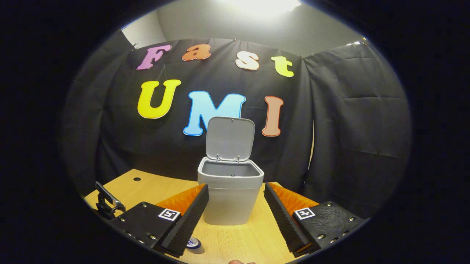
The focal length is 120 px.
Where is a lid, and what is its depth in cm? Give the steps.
Position in the image: (230, 130)
Edge pixels: (206, 137), (253, 140)
Apparent span = √((253 - 206)² + (140 - 137)²) = 47 px
Actual span ≈ 19.1 cm
Depth = focal length · actual span / apparent span = 120 · 19.1 / 47 = 48.8 cm
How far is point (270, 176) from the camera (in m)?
0.81
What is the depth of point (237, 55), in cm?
68.5
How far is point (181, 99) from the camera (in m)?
0.61
